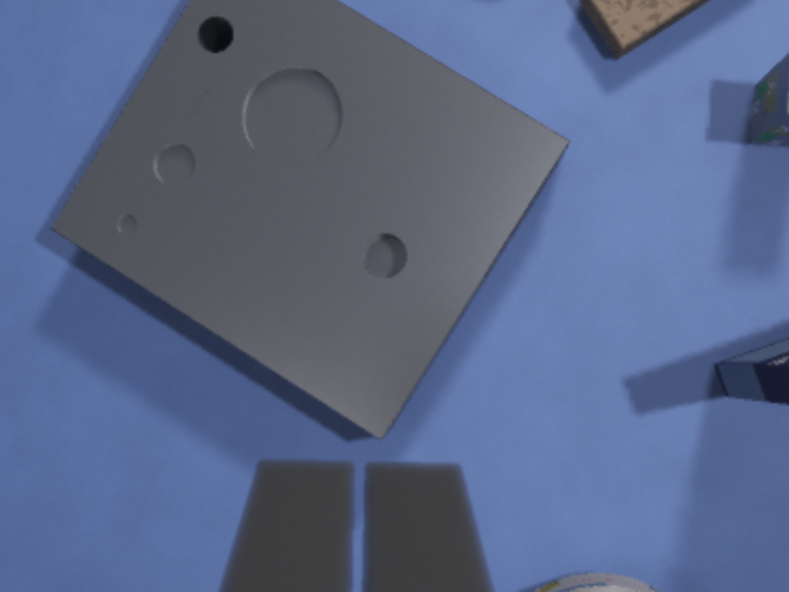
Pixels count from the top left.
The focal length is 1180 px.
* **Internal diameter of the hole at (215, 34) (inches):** 0.5
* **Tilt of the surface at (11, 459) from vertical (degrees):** 90
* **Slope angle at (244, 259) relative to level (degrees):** 0
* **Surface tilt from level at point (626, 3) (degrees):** 0
